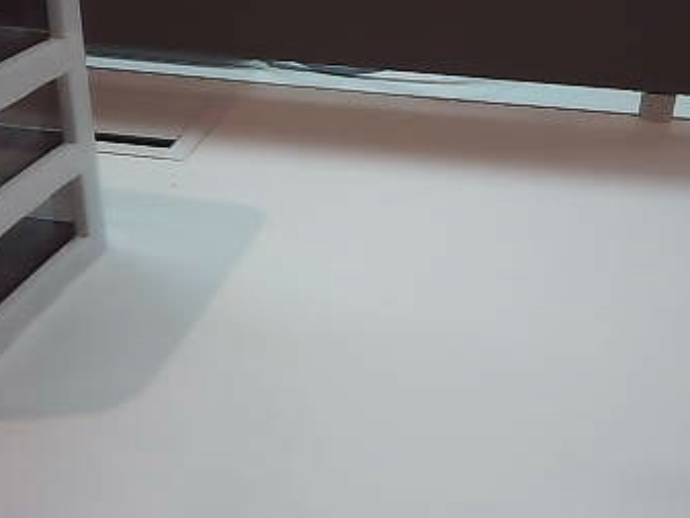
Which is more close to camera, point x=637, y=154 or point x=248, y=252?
point x=248, y=252
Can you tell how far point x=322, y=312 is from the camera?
0.44 m
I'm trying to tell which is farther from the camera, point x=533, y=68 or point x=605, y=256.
point x=533, y=68
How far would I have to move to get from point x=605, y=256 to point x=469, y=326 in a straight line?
0.11 m
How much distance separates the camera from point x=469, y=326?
0.43 m
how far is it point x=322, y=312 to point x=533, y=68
0.30 m
